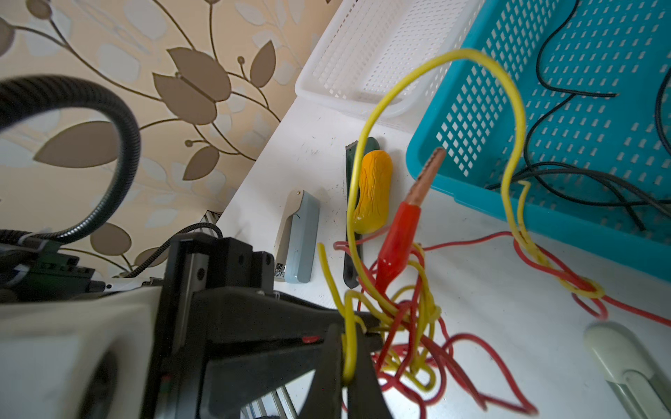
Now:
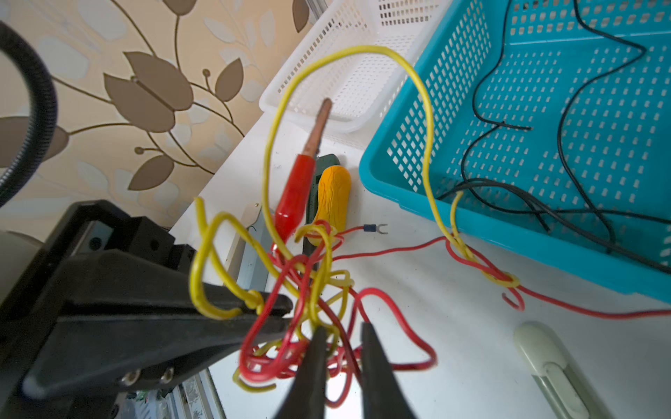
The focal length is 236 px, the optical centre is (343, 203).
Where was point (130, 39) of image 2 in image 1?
[171, 36]
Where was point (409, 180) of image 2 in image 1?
[459, 165]
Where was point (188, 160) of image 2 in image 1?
[231, 149]
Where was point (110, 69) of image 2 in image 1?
[157, 68]
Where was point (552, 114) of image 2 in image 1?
[647, 74]
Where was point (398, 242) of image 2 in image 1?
[446, 231]
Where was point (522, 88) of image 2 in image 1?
[605, 44]
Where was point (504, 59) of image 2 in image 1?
[580, 8]
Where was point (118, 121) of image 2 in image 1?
[169, 117]
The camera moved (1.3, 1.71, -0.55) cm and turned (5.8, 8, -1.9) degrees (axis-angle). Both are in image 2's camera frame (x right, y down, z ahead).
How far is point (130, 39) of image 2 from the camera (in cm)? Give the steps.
Match in image 1: (171, 36)
Lens distortion: small, but non-square pixels can throw off triangulation
Depth: about 47.0 cm
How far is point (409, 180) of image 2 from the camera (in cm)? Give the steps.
Match in image 1: (459, 165)
Lens distortion: small
Corrected for the turn = (459, 165) rotated by (-5.8, -8, 1.9) degrees = (420, 194)
Disparity in y = 194 - 180 = 14 px
Pixels from centre = 194 - 203 = -9 px
Depth = (focal length * move down - pixels from centre * move ahead) / disparity = (236 * 1.71 - (-9) * (-0.55)) / 14 = (403.56 - 4.95) / 14 = 398.61 / 14 = 28.5 cm
